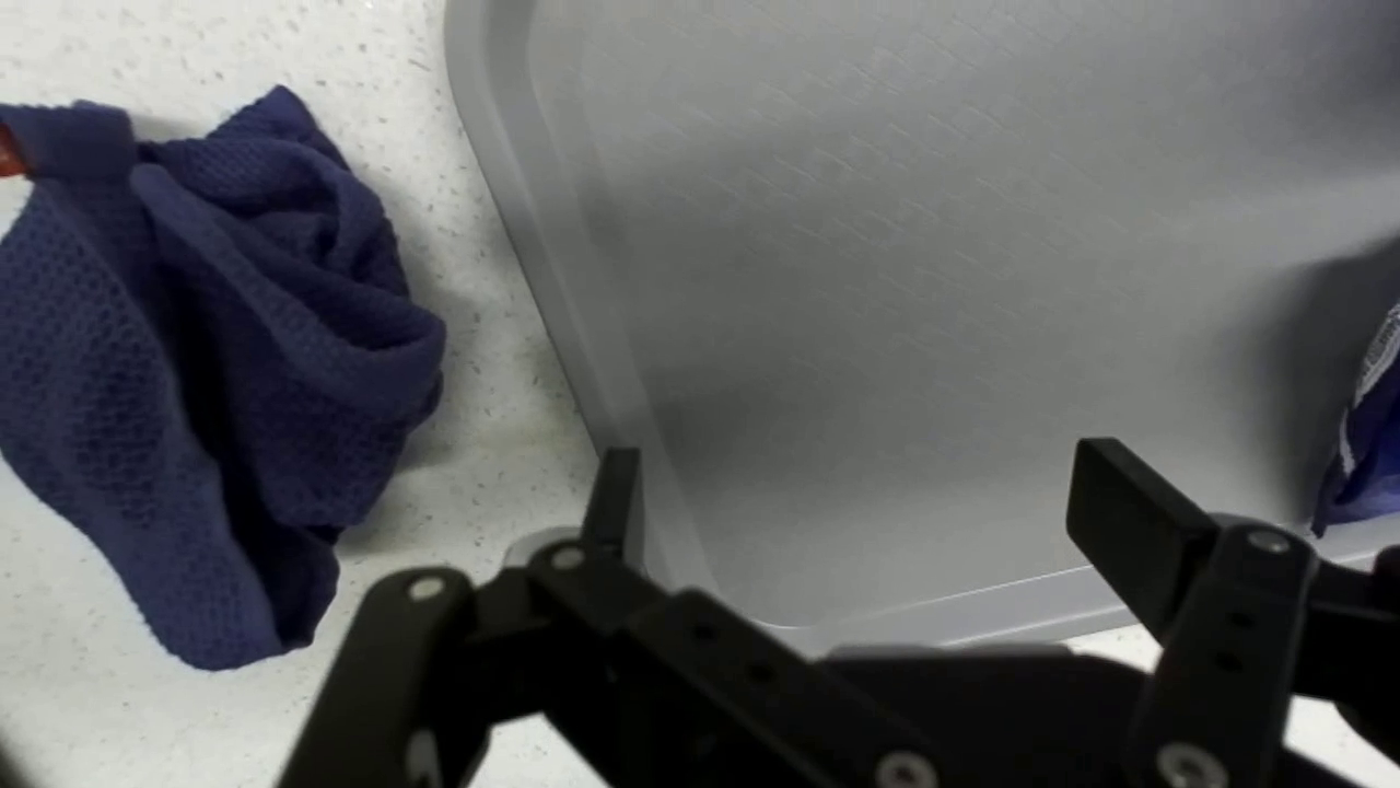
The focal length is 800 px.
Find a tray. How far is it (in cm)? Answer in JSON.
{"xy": [931, 236], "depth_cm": 26.1}
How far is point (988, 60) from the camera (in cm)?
23.8
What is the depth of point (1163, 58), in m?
0.24
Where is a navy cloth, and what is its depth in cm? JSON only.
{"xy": [221, 346], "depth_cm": 20.6}
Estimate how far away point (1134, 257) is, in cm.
26.4
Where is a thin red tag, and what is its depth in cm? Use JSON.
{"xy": [12, 165], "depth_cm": 17.4}
